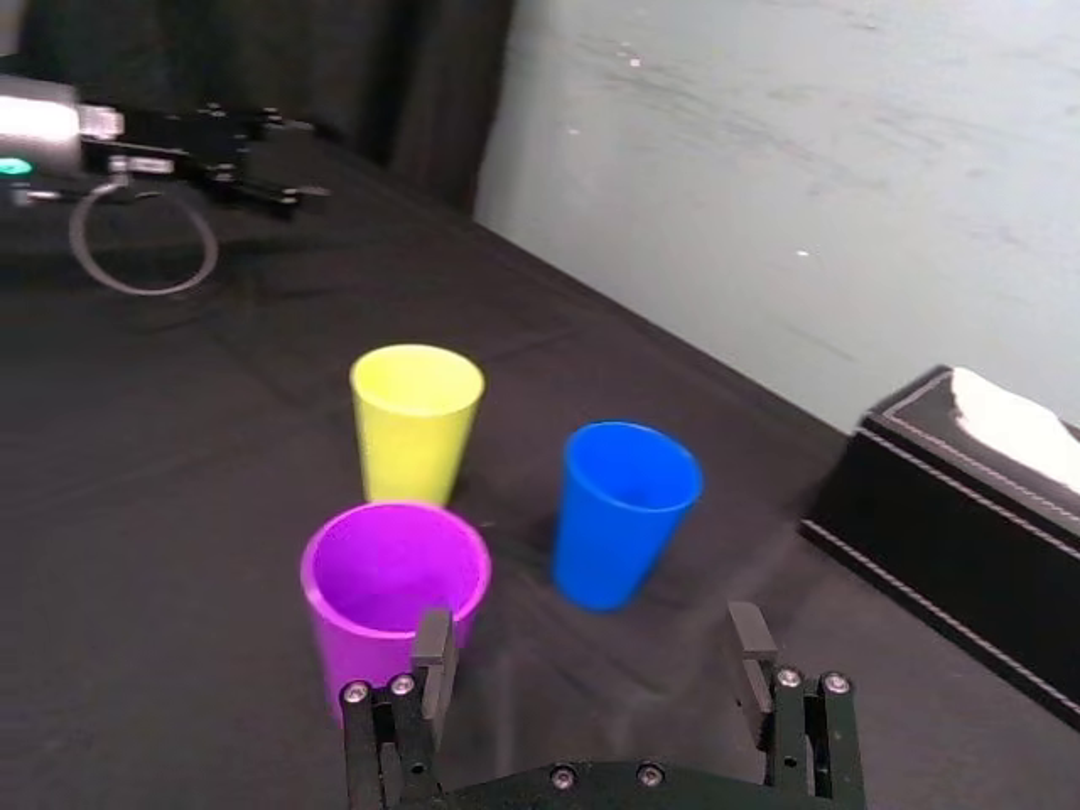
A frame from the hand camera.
Please check if the blue cup at (631, 481)'s width goes beyond 30 mm. Yes or no? -> yes
Which object has the greater depth, the purple cup at (383, 564) or the yellow-green cup at (414, 392)? -> yellow-green cup
Whats the length of the blue cup at (631, 481)
Measure in mm. Just the number. -> 93
From the camera, how far is the tissue box at (957, 530), in mm? Just the number. -> 350
